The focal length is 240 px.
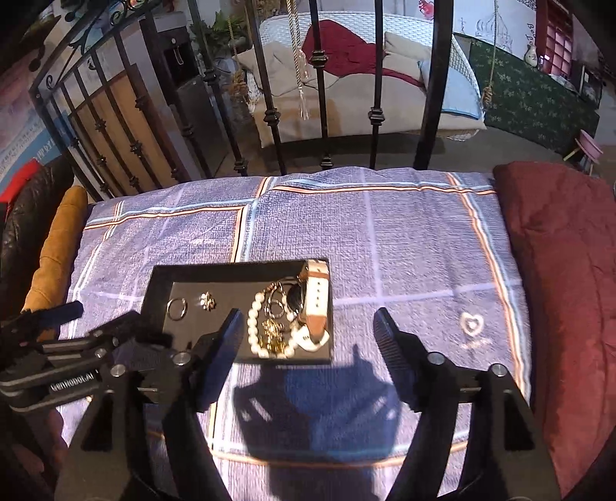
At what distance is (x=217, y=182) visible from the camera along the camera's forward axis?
37.7 cm

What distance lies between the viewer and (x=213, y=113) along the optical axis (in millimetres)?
1087

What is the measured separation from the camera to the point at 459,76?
758mm

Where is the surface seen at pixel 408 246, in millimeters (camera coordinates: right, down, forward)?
(118, -4, 258)

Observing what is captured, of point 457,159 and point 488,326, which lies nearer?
point 488,326

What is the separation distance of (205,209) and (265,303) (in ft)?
0.59

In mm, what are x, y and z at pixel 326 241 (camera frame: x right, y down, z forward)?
(23, -9, 276)

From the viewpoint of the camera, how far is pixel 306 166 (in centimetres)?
116.5

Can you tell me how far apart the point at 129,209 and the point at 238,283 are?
0.30 metres

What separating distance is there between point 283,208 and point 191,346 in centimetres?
20.5

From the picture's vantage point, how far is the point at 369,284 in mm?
242

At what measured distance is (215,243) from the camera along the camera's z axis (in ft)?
0.93

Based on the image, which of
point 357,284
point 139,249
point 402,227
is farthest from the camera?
point 139,249

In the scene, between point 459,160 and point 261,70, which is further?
point 459,160

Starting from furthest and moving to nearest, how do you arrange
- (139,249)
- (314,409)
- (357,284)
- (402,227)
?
(139,249)
(402,227)
(357,284)
(314,409)

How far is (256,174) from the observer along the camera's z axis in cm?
115.7

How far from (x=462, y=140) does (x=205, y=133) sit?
1.28 meters

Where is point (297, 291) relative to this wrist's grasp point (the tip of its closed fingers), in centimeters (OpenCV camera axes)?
(-1.0, 0.6, 10.4)

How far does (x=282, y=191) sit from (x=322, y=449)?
0.30 m

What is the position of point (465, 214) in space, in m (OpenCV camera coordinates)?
(0.212, -0.046, 0.264)

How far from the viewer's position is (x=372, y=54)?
90.8cm

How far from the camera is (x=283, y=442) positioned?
0.16 metres

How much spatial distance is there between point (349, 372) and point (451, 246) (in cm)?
18.3

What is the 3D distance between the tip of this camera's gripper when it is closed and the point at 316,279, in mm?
58

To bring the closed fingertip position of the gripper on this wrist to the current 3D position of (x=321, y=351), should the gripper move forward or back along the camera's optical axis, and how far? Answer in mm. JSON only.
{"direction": "forward", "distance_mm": 79}

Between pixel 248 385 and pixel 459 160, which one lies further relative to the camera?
pixel 459 160

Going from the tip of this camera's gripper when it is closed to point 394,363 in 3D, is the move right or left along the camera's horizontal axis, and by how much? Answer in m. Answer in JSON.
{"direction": "right", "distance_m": 0.037}
